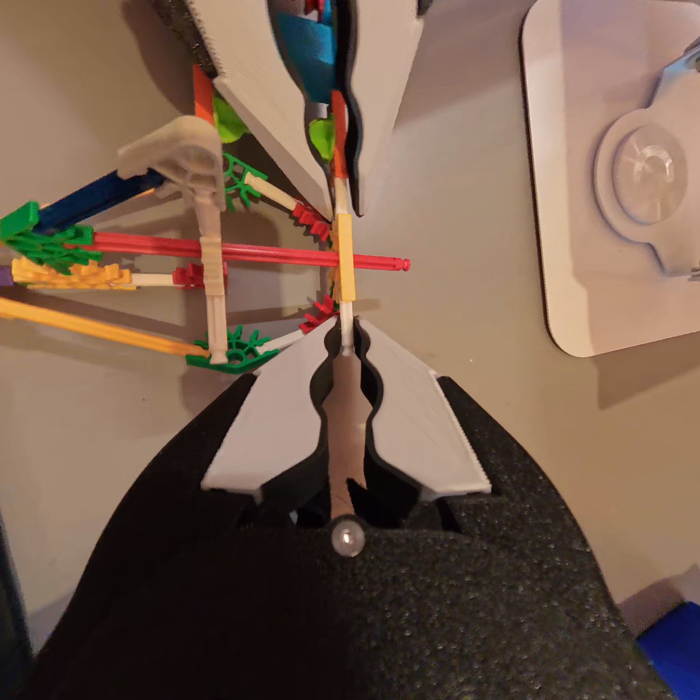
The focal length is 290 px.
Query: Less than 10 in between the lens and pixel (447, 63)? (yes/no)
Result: yes
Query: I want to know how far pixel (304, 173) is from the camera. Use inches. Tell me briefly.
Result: I'd say 4.5 in.
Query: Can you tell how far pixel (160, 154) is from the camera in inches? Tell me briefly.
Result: The camera is 3.0 in from pixel (160, 154).
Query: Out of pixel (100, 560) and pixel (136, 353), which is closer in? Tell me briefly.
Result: That would be pixel (100, 560).
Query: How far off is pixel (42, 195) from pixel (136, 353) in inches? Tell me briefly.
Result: It's about 3.1 in.
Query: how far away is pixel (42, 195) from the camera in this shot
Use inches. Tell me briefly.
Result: 5.2 in from the camera.
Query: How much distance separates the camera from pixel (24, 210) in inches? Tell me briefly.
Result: Maybe 3.5 in.
